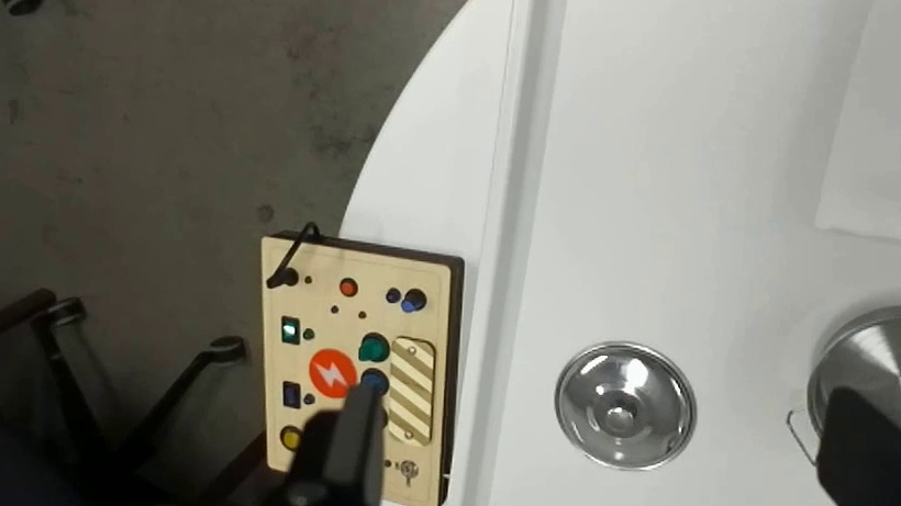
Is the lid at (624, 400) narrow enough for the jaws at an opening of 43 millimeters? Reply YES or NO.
NO
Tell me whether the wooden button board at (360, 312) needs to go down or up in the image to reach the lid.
down
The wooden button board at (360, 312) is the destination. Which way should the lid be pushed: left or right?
left
